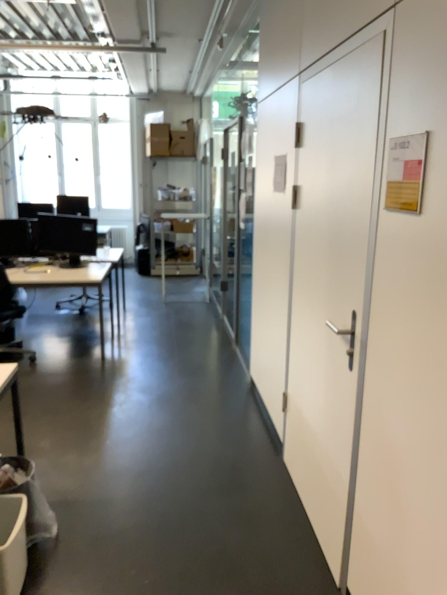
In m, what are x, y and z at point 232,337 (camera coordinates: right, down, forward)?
(0.10, 0.44, 4.82)

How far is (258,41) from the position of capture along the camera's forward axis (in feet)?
11.4

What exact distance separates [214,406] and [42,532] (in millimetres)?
1572

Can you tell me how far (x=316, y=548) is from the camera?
223cm

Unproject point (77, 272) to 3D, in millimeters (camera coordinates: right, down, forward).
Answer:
(-1302, -170, 4488)

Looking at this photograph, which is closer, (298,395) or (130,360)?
(298,395)

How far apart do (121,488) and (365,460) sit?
141 cm

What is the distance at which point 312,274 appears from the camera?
7.65 ft

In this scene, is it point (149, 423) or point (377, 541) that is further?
point (149, 423)

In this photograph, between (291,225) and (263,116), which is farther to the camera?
(263,116)

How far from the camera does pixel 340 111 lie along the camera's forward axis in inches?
75.6

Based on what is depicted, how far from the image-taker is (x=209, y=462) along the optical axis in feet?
9.32

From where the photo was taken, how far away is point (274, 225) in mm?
3254

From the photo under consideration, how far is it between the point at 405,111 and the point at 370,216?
0.36m

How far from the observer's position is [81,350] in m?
4.52

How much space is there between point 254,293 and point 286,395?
107 centimetres

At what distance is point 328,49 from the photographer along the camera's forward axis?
79.5 inches

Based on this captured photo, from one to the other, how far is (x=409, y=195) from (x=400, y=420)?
0.64 meters

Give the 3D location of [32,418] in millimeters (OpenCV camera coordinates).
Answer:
(-1250, 840, 3307)

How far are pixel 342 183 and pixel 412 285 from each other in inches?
26.8

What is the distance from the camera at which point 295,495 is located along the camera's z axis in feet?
8.33

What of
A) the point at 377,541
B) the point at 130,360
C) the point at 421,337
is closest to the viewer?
the point at 421,337

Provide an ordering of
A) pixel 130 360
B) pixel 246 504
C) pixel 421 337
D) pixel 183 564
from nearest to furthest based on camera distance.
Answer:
1. pixel 421 337
2. pixel 183 564
3. pixel 246 504
4. pixel 130 360
